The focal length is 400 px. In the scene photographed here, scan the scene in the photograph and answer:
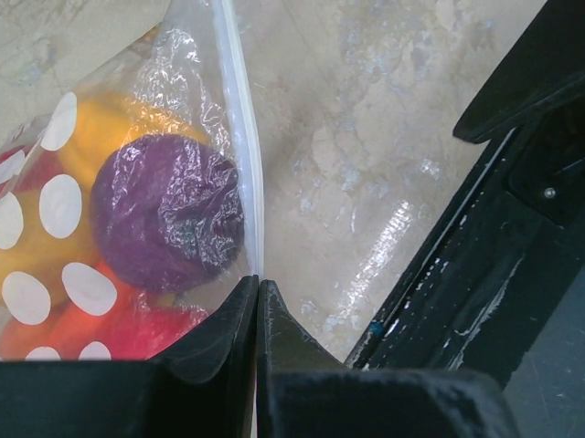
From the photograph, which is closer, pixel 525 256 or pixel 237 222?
pixel 237 222

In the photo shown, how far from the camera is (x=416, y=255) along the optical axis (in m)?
0.348

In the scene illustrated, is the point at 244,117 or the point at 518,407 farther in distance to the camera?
the point at 518,407

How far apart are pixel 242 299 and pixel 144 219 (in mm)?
73

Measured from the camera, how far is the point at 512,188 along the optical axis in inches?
13.76

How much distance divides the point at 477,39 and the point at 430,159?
12.1 cm

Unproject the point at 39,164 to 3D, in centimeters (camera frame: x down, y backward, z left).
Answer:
(-2.6, -18.1, 12.0)

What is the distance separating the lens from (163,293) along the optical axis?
17.2 centimetres

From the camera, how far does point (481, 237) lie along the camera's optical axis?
1.152ft

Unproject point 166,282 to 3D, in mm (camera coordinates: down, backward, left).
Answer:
(28, -169, 55)

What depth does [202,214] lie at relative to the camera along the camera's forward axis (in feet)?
0.532

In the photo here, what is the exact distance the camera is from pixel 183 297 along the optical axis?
6.75 inches

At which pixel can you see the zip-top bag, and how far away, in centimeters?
(114, 210), 16.9 centimeters

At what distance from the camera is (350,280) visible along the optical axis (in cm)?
34.1

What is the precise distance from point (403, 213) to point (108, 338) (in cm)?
25.8

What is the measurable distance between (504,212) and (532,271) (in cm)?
5.7

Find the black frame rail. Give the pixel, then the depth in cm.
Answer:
(472, 274), 34.8 cm

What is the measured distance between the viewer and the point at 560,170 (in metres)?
0.353
